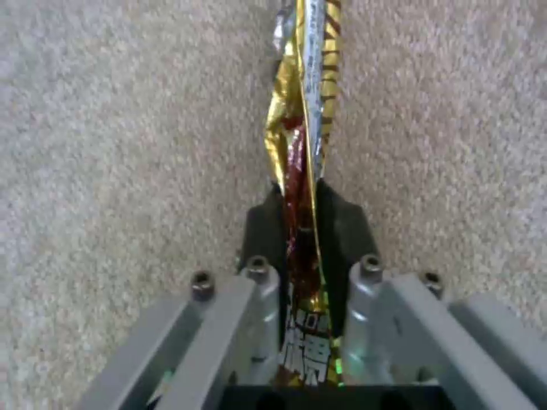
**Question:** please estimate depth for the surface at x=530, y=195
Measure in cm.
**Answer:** 11.9 centimeters from the camera.

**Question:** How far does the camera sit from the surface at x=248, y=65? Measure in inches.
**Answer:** 5.5 inches, roughly.

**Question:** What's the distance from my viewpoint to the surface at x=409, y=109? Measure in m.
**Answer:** Roughly 0.129 meters.

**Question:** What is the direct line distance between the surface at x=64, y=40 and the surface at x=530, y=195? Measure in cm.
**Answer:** That's roughly 23.2 centimeters.

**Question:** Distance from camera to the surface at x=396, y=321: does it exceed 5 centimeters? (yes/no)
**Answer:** Yes.

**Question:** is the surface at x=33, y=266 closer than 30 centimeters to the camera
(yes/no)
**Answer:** Yes.

